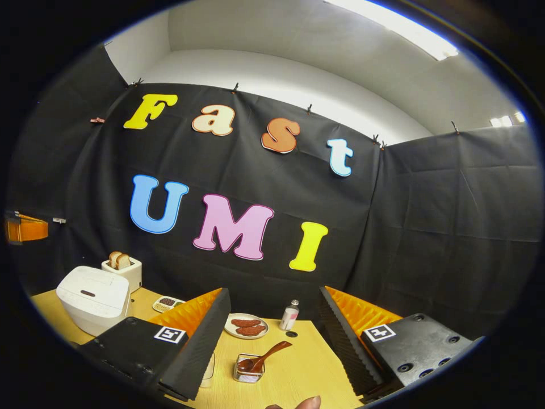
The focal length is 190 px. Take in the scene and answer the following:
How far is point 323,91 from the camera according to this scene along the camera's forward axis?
1257 mm

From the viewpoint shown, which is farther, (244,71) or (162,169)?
(244,71)

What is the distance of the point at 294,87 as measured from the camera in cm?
119.2

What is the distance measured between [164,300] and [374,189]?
1.43 metres

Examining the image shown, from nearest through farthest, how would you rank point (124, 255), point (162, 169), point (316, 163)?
point (124, 255)
point (162, 169)
point (316, 163)

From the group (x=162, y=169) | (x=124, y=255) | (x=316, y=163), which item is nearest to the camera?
(x=124, y=255)

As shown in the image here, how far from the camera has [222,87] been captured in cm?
100.9

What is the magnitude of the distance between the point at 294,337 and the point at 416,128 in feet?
8.38

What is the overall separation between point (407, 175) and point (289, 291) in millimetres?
1047

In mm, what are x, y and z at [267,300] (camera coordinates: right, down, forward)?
(-30, 582, 854)

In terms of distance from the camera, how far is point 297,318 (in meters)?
0.87

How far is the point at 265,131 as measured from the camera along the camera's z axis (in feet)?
3.17

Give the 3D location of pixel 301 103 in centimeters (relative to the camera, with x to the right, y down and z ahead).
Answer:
(20.9, -84.5, 114.2)

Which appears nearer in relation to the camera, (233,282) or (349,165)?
(233,282)

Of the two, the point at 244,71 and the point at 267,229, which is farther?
the point at 244,71

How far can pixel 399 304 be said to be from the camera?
0.60 meters

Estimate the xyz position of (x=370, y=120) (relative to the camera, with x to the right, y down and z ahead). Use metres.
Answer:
(0.856, -0.840, 1.272)

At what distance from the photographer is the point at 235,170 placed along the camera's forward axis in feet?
2.96

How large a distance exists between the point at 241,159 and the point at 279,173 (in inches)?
8.60

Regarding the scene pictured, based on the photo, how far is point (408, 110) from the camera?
4.846 ft

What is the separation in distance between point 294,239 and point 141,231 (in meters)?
0.82

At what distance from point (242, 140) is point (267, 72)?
3.120 ft

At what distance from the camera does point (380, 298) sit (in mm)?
715
